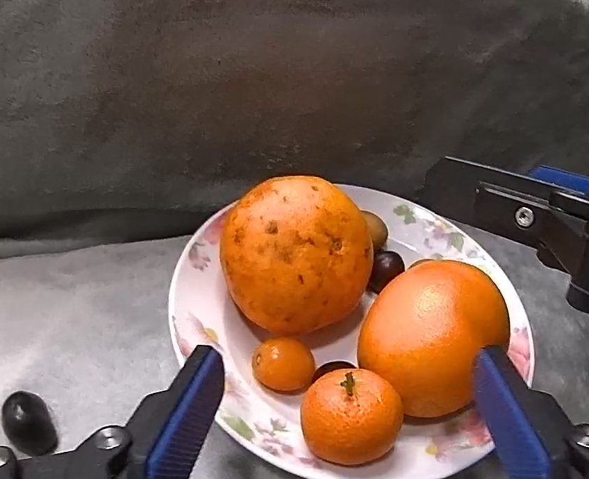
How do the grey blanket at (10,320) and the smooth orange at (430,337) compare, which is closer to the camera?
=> the smooth orange
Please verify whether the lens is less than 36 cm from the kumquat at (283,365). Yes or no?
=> yes
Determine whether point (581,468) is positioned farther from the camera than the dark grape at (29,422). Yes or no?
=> no
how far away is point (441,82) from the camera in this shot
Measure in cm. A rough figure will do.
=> around 24 cm
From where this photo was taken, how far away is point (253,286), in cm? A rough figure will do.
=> around 18 cm
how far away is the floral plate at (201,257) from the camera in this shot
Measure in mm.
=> around 205 mm
